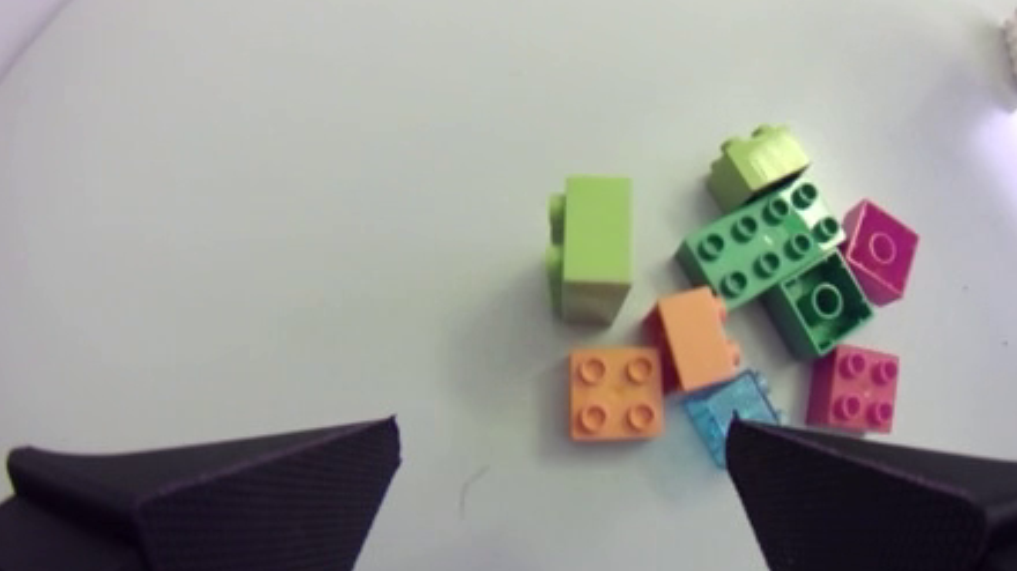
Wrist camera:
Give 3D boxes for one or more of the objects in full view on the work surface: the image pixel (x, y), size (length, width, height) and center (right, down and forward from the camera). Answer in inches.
1. light green toy brick: [588, 257]; [1.4, 0.8, 2.5]; [1.0, -0.2, 6.7] in
2. light green toy brick: [817, 308]; [1.4, 1.2, 0.9]; [4.6, 0.4, 7.0] in
3. light green toy brick: [770, 158]; [1.3, 0.9, 1.2]; [3.8, -1.7, 7.4] in
4. pink toy brick: [879, 248]; [1.4, 1.4, 0.9]; [5.8, -0.5, 7.1] in

